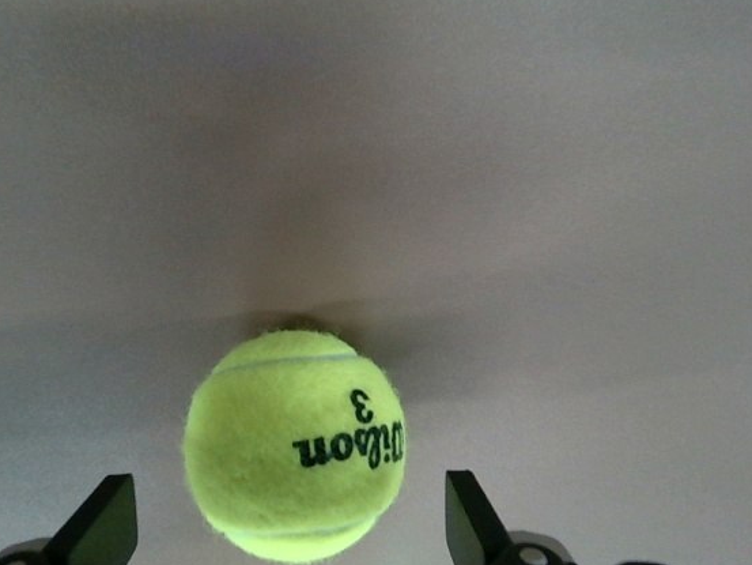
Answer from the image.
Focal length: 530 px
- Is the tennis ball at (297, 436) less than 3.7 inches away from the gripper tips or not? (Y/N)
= Y
